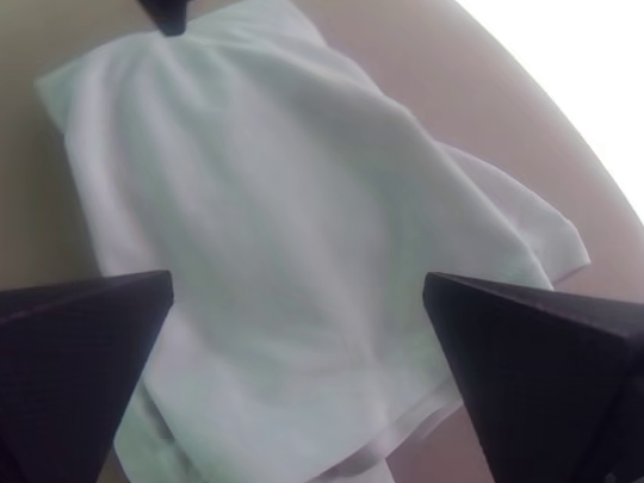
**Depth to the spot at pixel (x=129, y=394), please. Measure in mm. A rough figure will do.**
About 85 millimetres.

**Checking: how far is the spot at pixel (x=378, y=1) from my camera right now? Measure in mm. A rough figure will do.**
About 327 millimetres.

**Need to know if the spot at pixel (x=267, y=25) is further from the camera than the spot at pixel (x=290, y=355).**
Yep.

